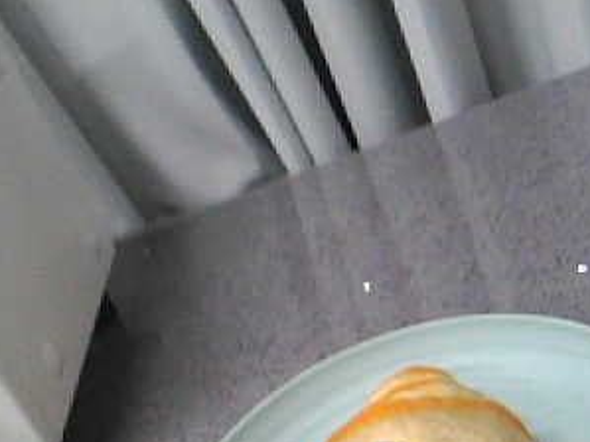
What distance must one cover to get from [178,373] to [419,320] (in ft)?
0.440

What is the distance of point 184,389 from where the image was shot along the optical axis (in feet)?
1.648

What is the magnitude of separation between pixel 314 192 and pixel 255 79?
0.094 m

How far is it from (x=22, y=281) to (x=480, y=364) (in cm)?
21.7

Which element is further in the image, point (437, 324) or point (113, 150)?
point (113, 150)

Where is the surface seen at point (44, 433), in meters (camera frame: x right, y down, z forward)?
(-0.110, 0.093, 0.433)

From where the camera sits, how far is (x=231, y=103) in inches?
28.20

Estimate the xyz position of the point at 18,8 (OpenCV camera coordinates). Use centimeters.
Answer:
(-18.6, -14.3, 68.4)

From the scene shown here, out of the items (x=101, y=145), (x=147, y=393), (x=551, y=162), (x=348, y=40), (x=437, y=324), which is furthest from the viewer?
(x=101, y=145)

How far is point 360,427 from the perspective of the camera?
1.113 feet

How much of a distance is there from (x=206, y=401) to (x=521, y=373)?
167 millimetres

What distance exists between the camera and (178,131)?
2.377 ft

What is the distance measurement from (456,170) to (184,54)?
0.696 feet

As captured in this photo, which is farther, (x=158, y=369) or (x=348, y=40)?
(x=348, y=40)

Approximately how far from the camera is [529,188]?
55.4 cm

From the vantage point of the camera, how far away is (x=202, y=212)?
700 millimetres

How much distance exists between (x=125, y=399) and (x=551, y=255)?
9.25 inches

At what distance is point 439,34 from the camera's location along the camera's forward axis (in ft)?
2.222

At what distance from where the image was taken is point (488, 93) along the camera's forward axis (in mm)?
713

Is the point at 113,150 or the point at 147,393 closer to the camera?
the point at 147,393

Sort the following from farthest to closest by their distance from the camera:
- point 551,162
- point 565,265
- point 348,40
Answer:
1. point 348,40
2. point 551,162
3. point 565,265

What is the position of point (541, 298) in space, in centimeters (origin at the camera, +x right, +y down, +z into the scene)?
(11.8, 3.7, 45.4)

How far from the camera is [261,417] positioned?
41.3 centimetres
